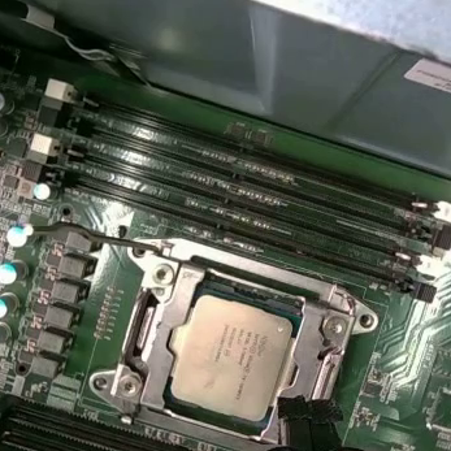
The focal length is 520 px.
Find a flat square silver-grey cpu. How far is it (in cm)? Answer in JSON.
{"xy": [229, 355], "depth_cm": 19.7}
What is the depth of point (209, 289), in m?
0.20
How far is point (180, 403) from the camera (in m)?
0.20
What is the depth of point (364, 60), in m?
0.10
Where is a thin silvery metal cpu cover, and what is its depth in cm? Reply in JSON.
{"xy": [315, 346], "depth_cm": 19.8}
